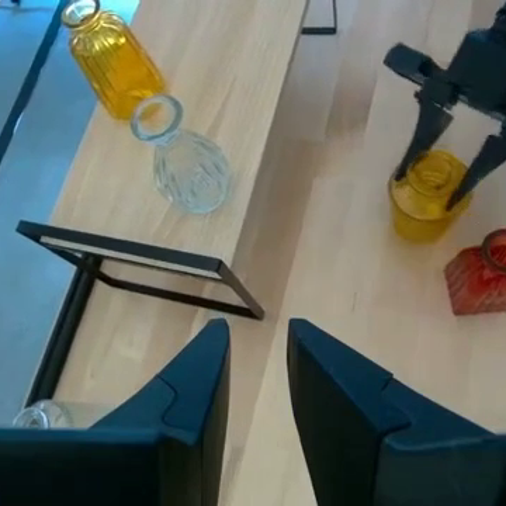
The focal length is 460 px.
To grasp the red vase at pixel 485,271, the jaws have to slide right.
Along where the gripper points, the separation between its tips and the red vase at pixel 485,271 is 26 centimeters.
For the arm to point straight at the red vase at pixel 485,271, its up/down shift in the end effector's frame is 9 centimeters down.
